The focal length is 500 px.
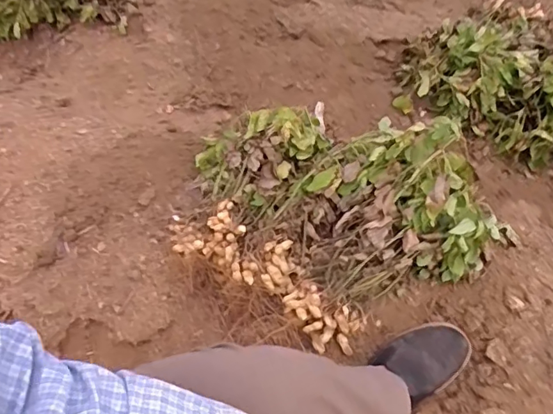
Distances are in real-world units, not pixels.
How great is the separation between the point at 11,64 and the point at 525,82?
1524 mm

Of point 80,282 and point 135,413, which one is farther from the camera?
point 80,282

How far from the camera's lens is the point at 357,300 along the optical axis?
2.513 feet

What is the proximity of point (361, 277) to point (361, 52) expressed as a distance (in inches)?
32.21

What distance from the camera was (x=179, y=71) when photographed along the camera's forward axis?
1.46m

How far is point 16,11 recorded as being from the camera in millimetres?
1598

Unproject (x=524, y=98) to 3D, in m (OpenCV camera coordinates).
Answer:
(0.550, -0.242, 1.101)

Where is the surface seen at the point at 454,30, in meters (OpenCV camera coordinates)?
(0.423, -0.421, 1.181)

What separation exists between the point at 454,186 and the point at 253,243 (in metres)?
0.33

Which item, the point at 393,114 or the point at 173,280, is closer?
the point at 173,280

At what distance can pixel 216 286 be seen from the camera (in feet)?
2.81

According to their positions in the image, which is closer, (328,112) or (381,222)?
(381,222)

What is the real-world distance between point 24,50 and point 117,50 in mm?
376

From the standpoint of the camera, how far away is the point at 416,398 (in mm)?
708

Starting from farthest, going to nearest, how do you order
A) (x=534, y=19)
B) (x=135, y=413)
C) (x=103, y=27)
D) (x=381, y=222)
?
(x=103, y=27)
(x=534, y=19)
(x=381, y=222)
(x=135, y=413)

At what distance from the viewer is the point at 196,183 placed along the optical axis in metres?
1.00

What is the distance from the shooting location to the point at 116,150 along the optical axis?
1100 mm

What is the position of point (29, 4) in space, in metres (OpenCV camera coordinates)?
(-0.773, -0.635, 1.549)

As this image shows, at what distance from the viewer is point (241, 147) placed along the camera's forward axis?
3.039ft

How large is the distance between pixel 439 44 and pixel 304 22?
466 mm

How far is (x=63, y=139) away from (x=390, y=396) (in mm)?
953

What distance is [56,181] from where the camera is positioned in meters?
1.06

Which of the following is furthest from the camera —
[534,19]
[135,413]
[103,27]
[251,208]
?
[103,27]
